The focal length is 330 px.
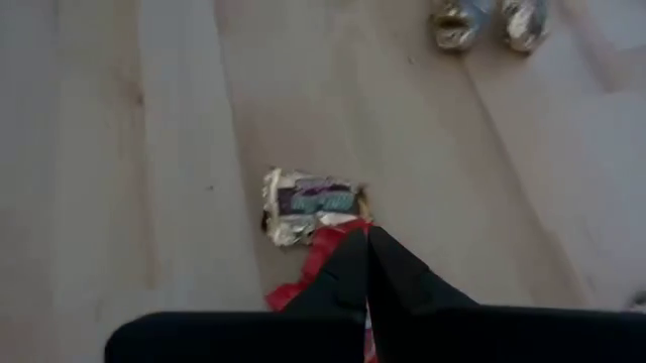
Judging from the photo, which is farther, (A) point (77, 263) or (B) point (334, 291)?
(A) point (77, 263)

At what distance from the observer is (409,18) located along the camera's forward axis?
200 mm

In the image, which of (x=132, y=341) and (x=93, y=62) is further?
(x=93, y=62)

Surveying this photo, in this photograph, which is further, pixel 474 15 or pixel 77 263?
pixel 474 15

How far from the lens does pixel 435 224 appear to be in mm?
159

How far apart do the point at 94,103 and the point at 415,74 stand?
179 millimetres

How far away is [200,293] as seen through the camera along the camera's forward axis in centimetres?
14.7

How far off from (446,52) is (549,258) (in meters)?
0.124

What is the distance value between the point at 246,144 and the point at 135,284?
0.084m

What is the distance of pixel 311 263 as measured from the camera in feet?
0.483

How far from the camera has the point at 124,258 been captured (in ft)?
0.497

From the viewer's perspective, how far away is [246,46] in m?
0.192

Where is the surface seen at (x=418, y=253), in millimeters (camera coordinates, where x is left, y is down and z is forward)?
(-44, 34, 154)

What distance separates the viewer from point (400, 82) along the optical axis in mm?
185

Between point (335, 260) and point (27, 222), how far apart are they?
0.543 feet

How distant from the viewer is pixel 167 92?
0.181 m

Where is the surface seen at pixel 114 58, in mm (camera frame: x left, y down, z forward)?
(122, -71, 188)

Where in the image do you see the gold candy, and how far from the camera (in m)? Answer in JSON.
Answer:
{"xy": [306, 205], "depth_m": 0.151}
